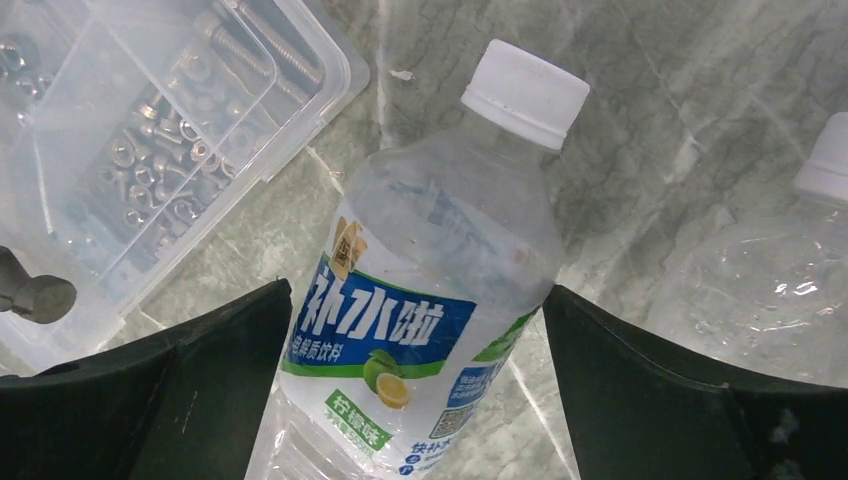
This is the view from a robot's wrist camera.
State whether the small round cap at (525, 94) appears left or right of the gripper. right
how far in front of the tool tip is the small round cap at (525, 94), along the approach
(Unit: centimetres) 2.0 cm
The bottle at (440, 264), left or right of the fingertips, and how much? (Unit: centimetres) 0.8 cm to the right
